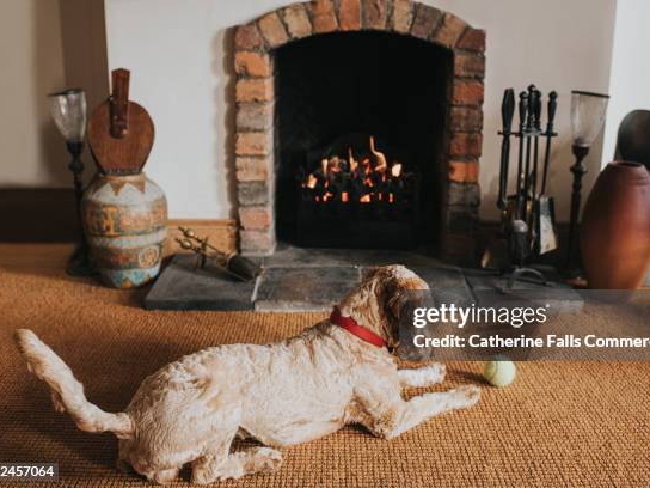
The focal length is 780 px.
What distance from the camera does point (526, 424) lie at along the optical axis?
2145mm

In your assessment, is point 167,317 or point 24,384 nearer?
point 24,384

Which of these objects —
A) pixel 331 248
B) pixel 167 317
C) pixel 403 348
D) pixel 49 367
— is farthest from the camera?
pixel 331 248

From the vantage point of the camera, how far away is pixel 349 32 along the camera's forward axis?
136 inches

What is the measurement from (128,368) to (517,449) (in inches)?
47.6

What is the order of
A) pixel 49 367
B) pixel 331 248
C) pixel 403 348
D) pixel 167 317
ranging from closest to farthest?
1. pixel 49 367
2. pixel 403 348
3. pixel 167 317
4. pixel 331 248

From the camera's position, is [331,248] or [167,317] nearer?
[167,317]

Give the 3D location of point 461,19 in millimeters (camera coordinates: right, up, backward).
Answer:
(534, 875, -3030)

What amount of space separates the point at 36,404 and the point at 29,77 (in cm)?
190

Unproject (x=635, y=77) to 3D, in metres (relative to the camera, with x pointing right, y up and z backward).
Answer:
(1.37, 0.74, -3.42)

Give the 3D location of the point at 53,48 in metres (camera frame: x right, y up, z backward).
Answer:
(-1.24, 0.89, -3.55)

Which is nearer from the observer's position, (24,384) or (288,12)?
(24,384)

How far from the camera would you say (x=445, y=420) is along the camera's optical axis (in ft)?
7.09

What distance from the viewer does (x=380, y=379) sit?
2.00 m

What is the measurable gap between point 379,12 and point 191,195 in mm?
1081

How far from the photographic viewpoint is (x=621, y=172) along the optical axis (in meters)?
2.83

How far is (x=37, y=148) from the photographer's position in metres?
3.69

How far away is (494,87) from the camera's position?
3.10 metres

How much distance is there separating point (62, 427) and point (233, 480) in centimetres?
55

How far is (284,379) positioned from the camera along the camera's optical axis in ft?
6.29

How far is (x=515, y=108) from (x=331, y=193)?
0.85 meters

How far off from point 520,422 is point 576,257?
1309mm

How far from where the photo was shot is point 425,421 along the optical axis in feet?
7.05
